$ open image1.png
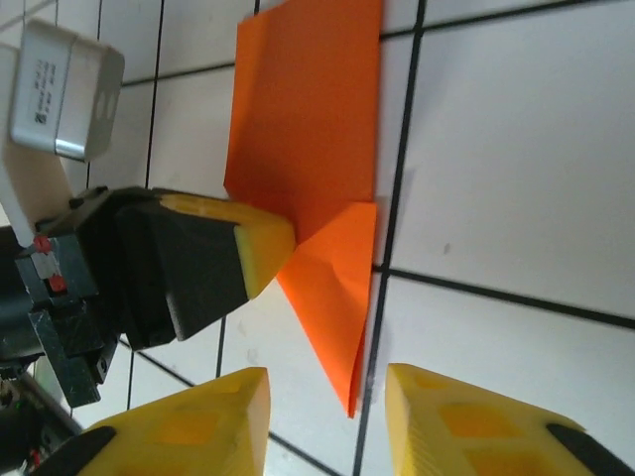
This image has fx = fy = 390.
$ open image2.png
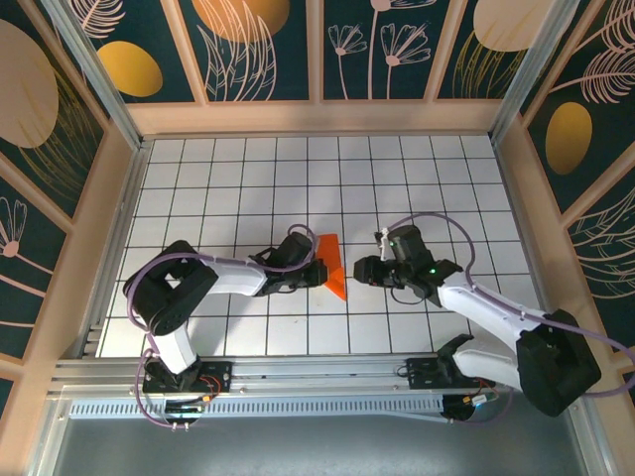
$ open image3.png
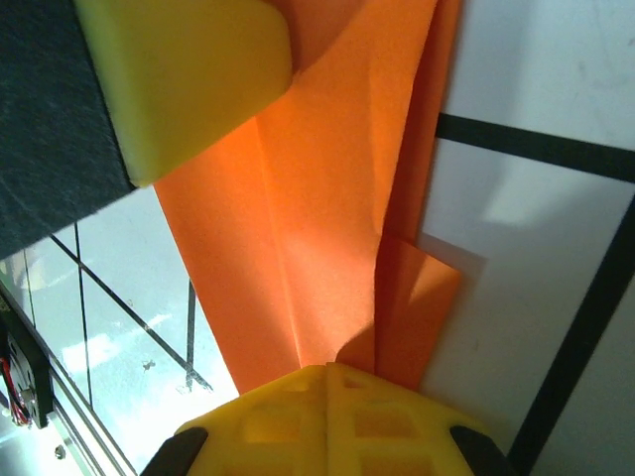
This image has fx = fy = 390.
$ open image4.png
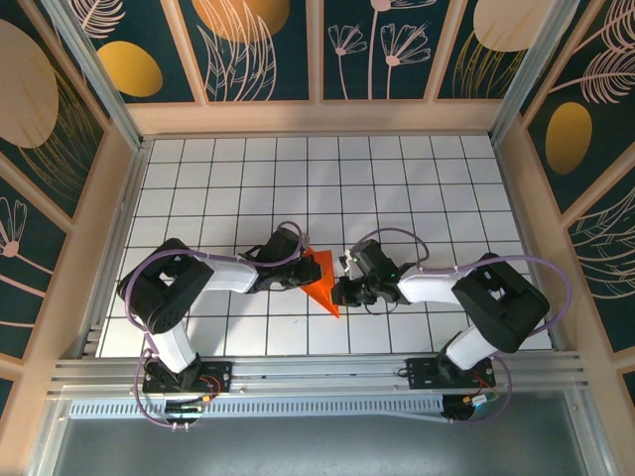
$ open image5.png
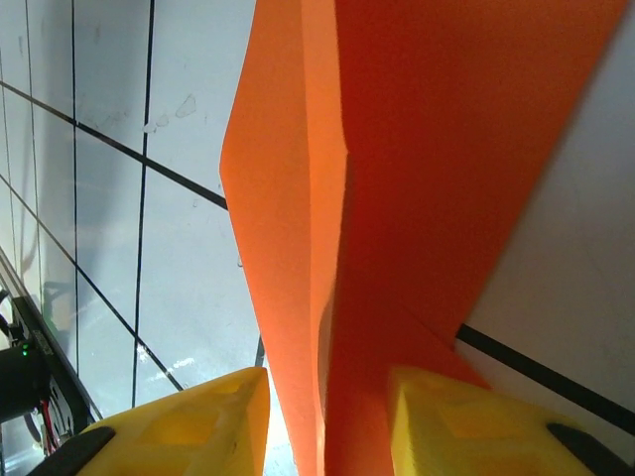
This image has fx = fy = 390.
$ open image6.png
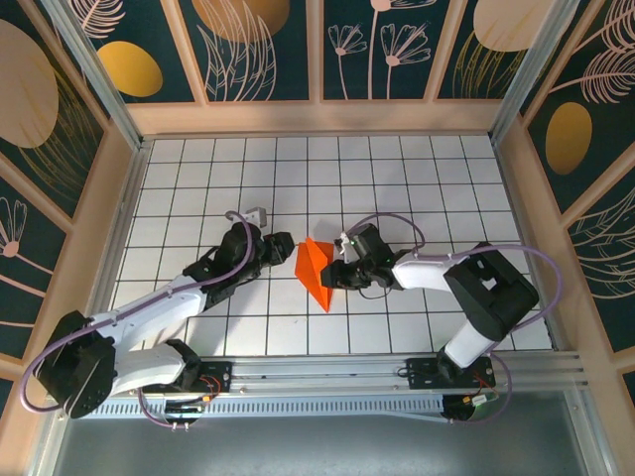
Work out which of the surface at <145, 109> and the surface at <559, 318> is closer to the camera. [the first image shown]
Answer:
The surface at <559, 318>
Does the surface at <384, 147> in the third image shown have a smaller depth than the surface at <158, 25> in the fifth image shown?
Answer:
Yep
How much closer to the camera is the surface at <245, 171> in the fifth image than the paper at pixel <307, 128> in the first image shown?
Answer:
6.3cm
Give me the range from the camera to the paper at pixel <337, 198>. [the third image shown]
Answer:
8.0cm
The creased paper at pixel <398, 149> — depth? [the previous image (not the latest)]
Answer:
8.9cm
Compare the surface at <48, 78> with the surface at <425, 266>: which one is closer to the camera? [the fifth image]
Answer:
The surface at <425, 266>
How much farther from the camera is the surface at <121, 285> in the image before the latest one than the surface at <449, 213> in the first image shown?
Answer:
7.2cm
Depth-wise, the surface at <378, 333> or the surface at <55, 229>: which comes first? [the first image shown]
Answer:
The surface at <55, 229>
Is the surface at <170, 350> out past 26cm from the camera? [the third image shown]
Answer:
Nope
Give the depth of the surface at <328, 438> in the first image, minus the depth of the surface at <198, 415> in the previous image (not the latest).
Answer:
11.4cm
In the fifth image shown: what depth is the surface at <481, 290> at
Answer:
8.4cm
